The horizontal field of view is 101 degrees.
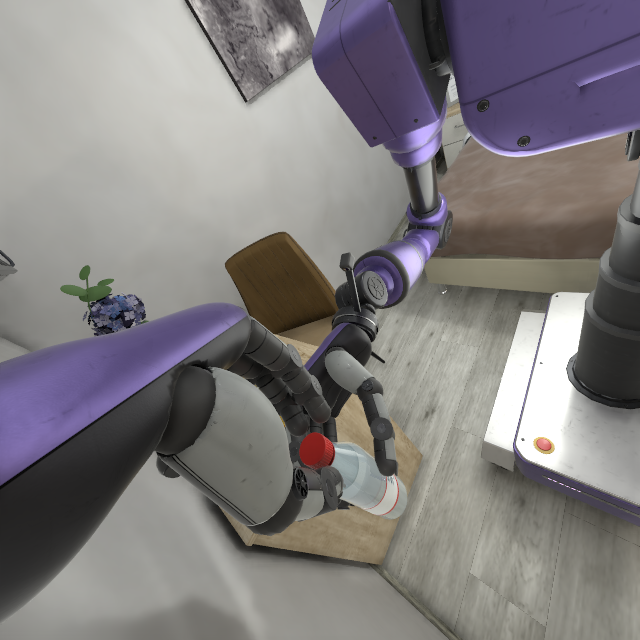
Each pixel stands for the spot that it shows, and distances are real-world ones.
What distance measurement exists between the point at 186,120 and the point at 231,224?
42.9 cm

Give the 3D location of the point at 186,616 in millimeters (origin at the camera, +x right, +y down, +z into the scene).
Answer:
(-163, 361, 322)

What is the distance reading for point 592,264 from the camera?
1.01m

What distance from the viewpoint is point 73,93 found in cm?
86.5

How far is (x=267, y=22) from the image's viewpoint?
4.155 feet

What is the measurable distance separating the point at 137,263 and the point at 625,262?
141.0 cm

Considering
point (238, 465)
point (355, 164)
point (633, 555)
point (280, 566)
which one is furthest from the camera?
point (355, 164)

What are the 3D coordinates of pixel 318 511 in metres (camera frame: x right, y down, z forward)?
(-0.001, 0.134, 0.185)

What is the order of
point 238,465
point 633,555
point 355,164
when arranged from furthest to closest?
point 355,164 → point 633,555 → point 238,465

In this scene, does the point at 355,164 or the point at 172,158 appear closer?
the point at 172,158

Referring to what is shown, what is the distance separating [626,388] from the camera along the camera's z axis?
691mm

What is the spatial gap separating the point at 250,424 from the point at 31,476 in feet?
0.24

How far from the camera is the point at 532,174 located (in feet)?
3.67

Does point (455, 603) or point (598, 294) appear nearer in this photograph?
point (598, 294)

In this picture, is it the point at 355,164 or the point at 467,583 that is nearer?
the point at 467,583

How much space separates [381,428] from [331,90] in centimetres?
50.5

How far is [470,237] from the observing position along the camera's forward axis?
1187 mm

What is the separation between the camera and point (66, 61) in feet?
2.77

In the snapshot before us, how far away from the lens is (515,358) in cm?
105.1

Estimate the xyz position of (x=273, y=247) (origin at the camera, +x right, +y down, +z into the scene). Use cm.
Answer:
(-18.7, -29.2, 106.5)

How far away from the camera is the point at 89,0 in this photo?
2.835 feet

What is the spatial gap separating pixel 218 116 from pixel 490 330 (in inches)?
65.13

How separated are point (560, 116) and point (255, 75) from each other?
1430 millimetres
